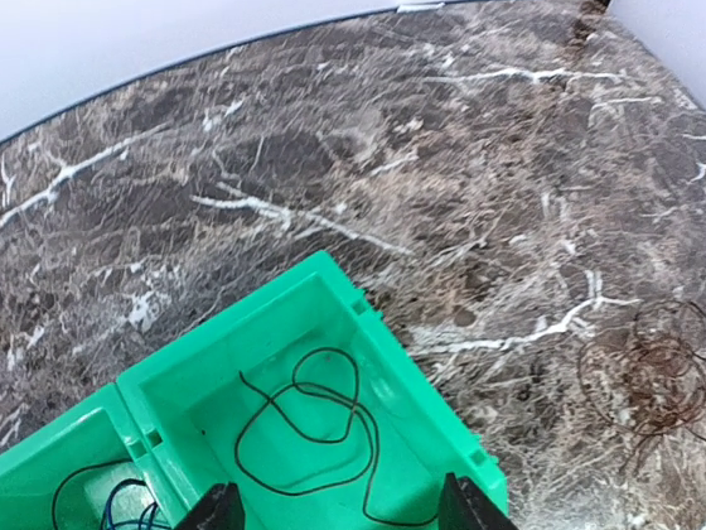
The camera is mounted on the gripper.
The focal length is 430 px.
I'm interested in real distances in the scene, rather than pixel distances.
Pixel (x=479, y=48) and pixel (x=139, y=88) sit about 36 centimeters from each other.
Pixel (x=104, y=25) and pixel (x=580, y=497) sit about 56 centimeters from each other.
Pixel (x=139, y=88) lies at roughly 36 centimeters from the camera.
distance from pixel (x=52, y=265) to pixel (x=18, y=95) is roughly 21 centimeters
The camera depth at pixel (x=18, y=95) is 33 centimeters.
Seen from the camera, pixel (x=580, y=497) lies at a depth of 23 centimeters.
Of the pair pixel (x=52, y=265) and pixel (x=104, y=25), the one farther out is pixel (x=104, y=25).
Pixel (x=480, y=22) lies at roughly 45 centimeters from the camera.
